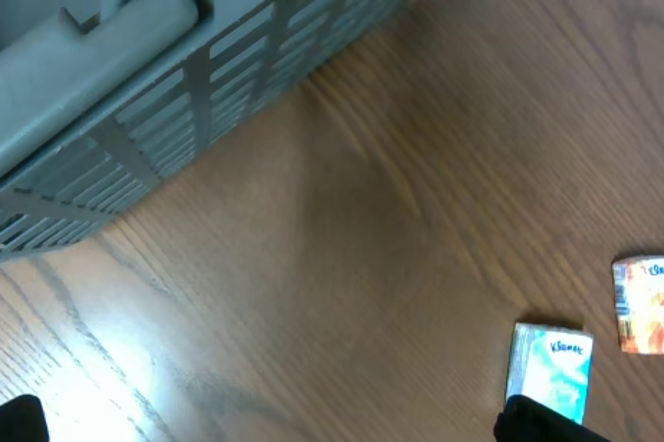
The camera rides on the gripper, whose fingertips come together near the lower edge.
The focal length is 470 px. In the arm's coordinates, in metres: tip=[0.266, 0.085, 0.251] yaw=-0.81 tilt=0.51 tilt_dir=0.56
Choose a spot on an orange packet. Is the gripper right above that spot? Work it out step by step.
Orange packet: at (656, 279)
Where the gripper would land: (227, 318)
Gap right in the image: about 0.326 m
Gap up in the image: about 0.033 m
Image right, in the arm's axes = (cos(yaw), sin(yaw)) = (cos(-0.81), sin(-0.81)) = (0.689, -0.724)
Image up, in the arm's axes = (-sin(yaw), cos(yaw)) = (0.724, 0.689)
Move = gap right * image right + gap up * image up = 0.326 * (0.689, -0.724) + 0.033 * (0.724, 0.689) = (0.249, -0.213) m
Goal = tip + move = (0.266, 0.085) + (0.249, -0.213) = (0.515, -0.128) m
Distance to move = sqrt(0.249^2 + (-0.213)^2) = 0.328 m
Lined up (within 0.02 m)? 0.328 >= 0.02, so no
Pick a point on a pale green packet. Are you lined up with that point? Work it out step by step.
Pale green packet: at (549, 350)
Where the gripper would land: (227, 318)
Gap right in the image: about 0.237 m
Gap up in the image: about -0.021 m
Image right, in the arm's axes = (cos(yaw), sin(yaw)) = (cos(-0.81), sin(-0.81)) = (0.689, -0.724)
Image up, in the arm's axes = (-sin(yaw), cos(yaw)) = (0.724, 0.689)
Move = gap right * image right + gap up * image up = 0.237 * (0.689, -0.724) + (-0.021) * (0.724, 0.689) = (0.148, -0.186) m
Goal = tip + move = (0.266, 0.085) + (0.148, -0.186) = (0.414, -0.101) m
Distance to move = sqrt(0.148^2 + (-0.186)^2) = 0.238 m
Lined up (within 0.02 m)? 0.238 >= 0.02, so no
